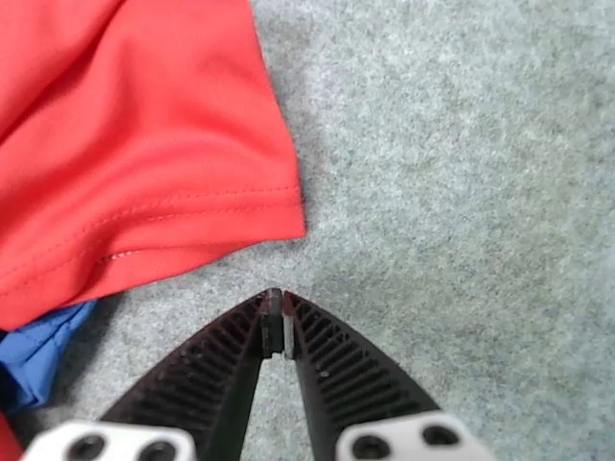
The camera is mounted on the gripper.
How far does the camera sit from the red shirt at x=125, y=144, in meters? Maybe 0.128 meters.
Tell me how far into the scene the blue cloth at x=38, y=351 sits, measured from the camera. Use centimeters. Around 13.3 centimeters.
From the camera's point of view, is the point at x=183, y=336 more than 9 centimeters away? yes
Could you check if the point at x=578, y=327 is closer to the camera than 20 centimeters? yes
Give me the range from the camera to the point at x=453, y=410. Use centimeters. Looks like 14.5 centimeters.
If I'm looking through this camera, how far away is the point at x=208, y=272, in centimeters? 14.9 centimeters, roughly.
